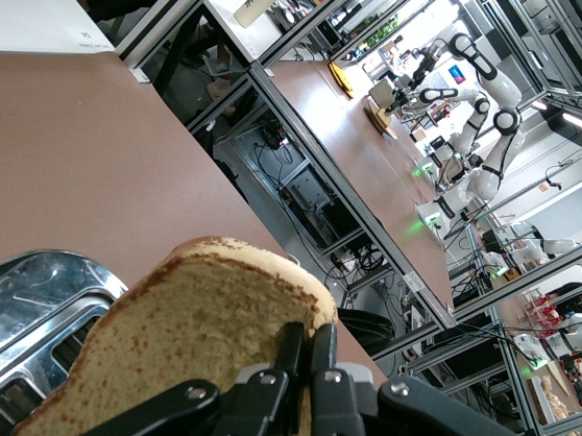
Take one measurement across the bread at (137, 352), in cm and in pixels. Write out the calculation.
Physical size ≈ 12.0 cm
Endpoints: (37, 407), (298, 266)
Size in the image = √((298 − 37)² + (407 − 266)²) = 297 px
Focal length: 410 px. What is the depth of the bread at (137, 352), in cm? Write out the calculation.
Distance = focal length × physical size ÷ size in the image = 410 × 12.0 ÷ 297 = 16.6 cm
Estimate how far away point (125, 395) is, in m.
0.155
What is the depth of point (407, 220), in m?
1.799
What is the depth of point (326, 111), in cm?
173.3
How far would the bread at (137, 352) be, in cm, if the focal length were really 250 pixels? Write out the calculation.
Distance = focal length × physical size ÷ size in the image = 250 × 12.0 ÷ 297 = 10.1 cm
